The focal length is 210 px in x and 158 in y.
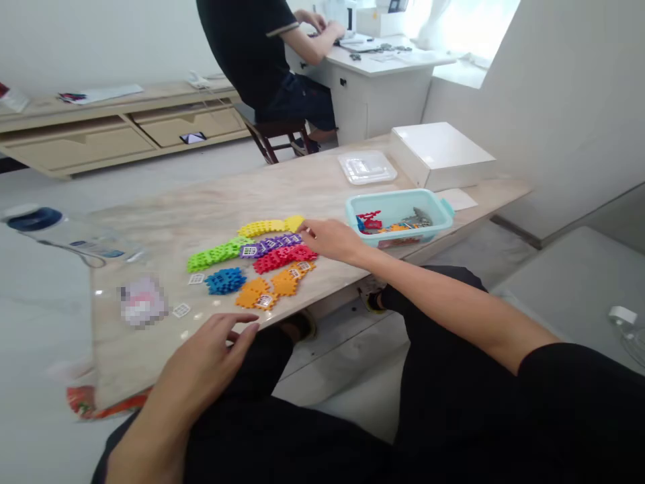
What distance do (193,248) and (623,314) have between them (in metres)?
1.169

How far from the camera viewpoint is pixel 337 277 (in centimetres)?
55.0

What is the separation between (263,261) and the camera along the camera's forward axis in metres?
0.598

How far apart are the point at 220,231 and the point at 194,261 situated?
123 millimetres

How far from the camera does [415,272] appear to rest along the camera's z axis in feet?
0.927

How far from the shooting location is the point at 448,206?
471 mm

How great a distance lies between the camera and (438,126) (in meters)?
0.710

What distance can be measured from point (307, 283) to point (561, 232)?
1065 millimetres

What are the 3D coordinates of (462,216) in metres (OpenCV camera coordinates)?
(0.434, -0.105, 0.584)

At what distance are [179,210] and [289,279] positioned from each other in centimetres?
47.2

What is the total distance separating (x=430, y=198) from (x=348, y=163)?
437 mm

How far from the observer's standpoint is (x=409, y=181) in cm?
73.4

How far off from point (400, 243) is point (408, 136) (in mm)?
544

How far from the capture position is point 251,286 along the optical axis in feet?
1.862

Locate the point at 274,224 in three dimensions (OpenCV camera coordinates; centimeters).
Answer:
(-13.2, -6.8, 66.5)

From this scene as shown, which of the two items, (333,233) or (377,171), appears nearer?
(333,233)

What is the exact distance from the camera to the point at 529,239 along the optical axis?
917 millimetres

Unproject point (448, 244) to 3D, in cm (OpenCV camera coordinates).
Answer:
(51.0, 1.3, 77.8)

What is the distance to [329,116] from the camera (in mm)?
1144
